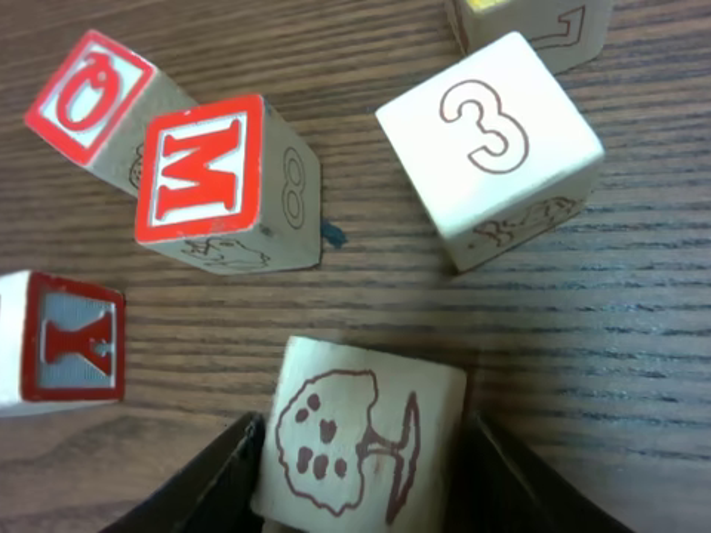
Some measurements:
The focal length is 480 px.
The tree block @ (345,422) is at a depth of 3.3 in.
The estimated depth of the surface at (230,52) from the camera is 5.8 in.
Checking the surface at (228,129) against the surface at (336,153), the one with less depth is the surface at (228,129).
The surface at (302,129) and the surface at (520,490) differ in depth, and the closer of them is the surface at (520,490).
The segment joining the surface at (228,129) and the tree block @ (345,422) has a length of 2.5 in.
Along the camera's viewing axis, the surface at (452,233) is 3.2 in out.
